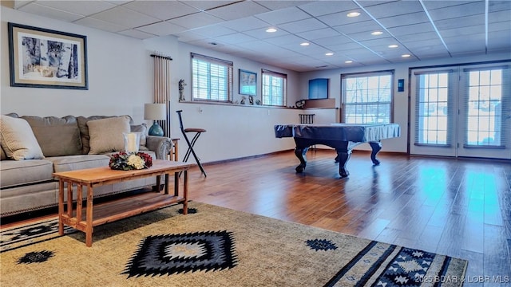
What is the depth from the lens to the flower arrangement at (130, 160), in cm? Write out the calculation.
Edges: (109, 160), (152, 160)
Physical size across the view ~ 35.1 cm
Size in pixels = 152 - 109 = 43 px
Focal length ~ 320 px
Depth = focal length * physical size / size in pixels = 320 * 35.1 / 43 = 261.2 cm
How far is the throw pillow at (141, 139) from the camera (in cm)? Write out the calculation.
Edges: (140, 123), (141, 150)
Physical size across the view ~ 35.2 cm
Size in pixels = sqrt((141 - 140)**2 + (150 - 123)**2) = 27 px
Depth = focal length * physical size / size in pixels = 320 * 35.2 / 27 = 417.2 cm
